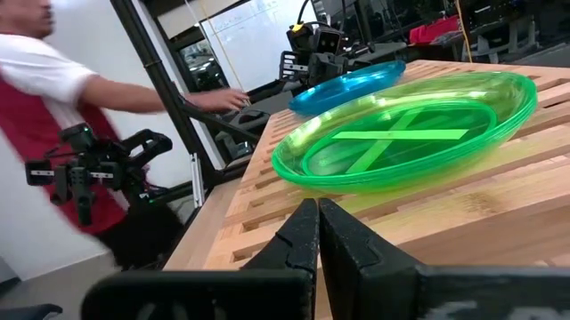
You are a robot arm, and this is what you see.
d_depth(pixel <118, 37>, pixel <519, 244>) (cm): 226.0
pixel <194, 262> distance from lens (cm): 48.6
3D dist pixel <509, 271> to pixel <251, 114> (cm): 119.9
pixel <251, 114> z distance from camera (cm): 120.1
